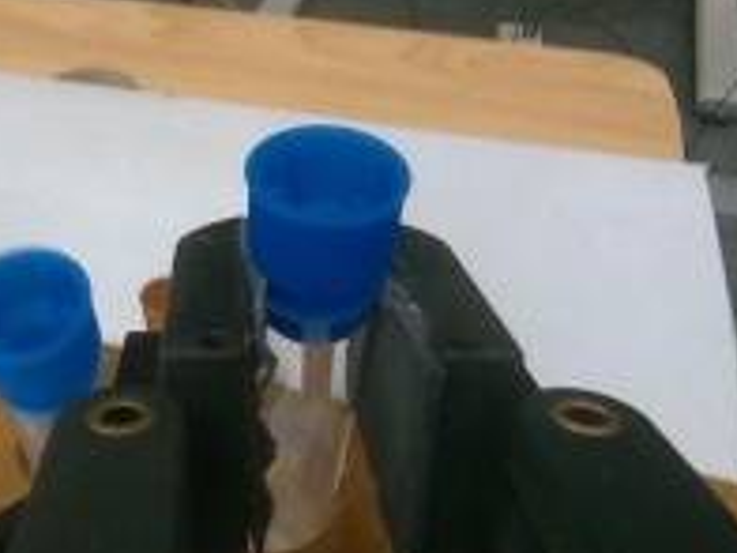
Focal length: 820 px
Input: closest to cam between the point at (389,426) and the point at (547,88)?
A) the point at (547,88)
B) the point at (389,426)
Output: B
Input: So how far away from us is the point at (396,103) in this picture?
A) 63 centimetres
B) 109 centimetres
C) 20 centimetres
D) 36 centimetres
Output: D
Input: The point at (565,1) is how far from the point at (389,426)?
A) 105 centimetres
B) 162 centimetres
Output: B
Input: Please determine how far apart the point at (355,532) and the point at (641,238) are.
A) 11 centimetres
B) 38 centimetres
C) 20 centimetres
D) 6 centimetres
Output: C
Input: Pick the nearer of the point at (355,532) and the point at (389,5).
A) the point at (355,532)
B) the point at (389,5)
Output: A
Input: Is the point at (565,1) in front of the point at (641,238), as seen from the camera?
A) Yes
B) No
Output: B
